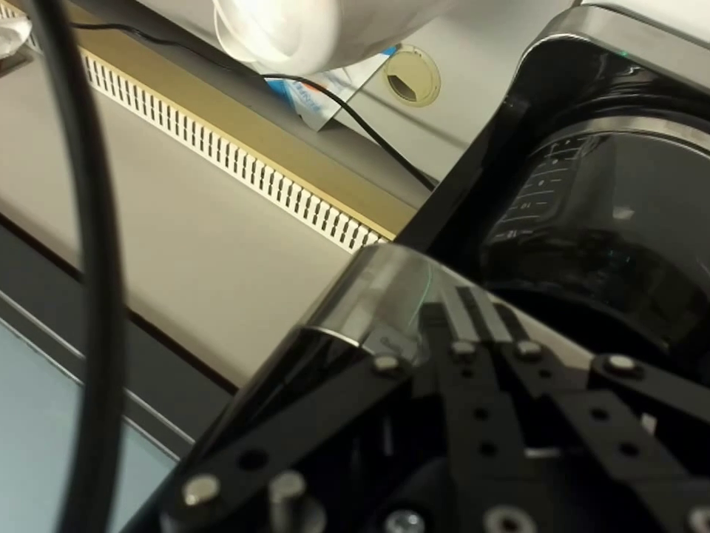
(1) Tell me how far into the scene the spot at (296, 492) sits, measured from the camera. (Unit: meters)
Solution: 0.086 meters
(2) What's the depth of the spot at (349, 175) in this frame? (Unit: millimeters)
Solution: 606 millimeters
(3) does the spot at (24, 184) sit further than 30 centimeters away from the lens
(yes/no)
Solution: yes
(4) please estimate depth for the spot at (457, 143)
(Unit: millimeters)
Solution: 613 millimeters
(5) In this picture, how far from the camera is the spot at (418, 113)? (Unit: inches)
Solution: 24.3 inches
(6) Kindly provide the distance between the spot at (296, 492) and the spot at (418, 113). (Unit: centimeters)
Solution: 57.8 centimeters
